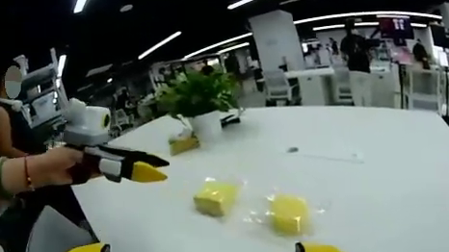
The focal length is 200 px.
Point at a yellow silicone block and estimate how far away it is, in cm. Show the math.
Pixel: (214, 201)
Opposite edges: (196, 194), (233, 203)
Apparent span = √((233 − 196)² + (203 − 194)²) = 38 px
Physical span ≈ 8.8 cm
Distance from the camera = focal length × physical span / apparent span = 200 × 8.8 / 38 = 46.3 cm
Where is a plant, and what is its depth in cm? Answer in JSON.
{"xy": [195, 93], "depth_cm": 86.4}
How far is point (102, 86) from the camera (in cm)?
515.1
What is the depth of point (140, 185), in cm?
72.0
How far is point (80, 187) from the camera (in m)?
0.885
